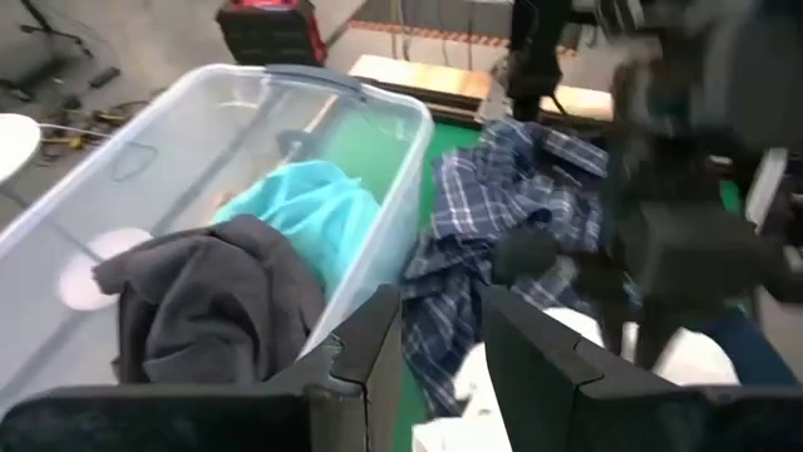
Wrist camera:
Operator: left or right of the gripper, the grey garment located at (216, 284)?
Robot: Left.
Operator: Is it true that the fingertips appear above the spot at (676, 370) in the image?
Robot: Yes.
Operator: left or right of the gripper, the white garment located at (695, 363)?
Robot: Right.
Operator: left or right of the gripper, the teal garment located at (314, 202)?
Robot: Left.
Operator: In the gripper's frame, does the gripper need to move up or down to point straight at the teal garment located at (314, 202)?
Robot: Down.
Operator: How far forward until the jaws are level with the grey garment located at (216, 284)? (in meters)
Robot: Approximately 0.221 meters.
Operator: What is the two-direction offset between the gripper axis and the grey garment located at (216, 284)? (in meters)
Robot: Left 0.177 meters and down 0.111 meters.
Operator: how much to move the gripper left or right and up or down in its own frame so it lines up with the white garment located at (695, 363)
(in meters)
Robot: Right 0.265 meters and down 0.194 meters.
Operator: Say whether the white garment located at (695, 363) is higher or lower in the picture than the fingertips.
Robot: Lower.
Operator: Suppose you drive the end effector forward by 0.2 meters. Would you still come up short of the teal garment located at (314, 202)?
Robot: Yes.
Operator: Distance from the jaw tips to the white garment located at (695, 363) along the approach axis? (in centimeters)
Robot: Approximately 22.0 centimeters.
